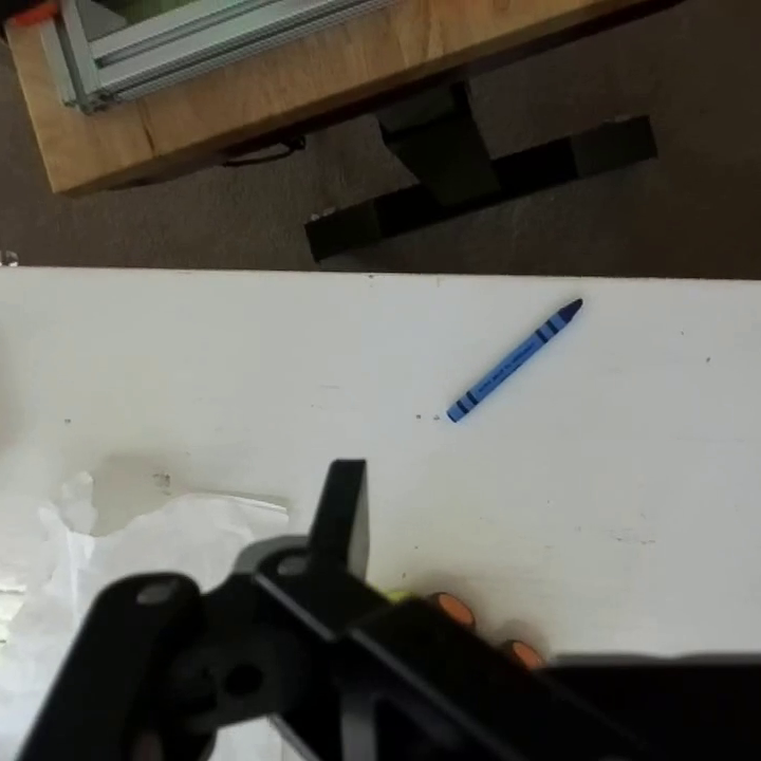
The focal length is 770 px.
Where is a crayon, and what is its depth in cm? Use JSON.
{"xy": [514, 363], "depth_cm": 38.1}
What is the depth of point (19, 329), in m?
0.43
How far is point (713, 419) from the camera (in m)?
0.37
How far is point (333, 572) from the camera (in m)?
0.11
